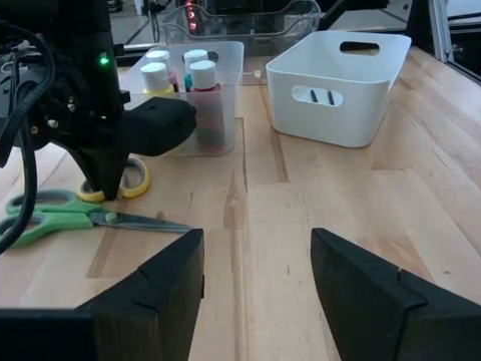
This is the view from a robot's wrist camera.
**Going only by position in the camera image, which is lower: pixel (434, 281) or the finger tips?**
pixel (434, 281)

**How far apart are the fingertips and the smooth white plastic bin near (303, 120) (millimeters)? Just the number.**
298

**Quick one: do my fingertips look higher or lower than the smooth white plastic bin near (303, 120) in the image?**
lower

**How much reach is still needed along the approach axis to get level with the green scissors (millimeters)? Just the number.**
181

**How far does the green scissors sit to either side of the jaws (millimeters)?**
left: 169

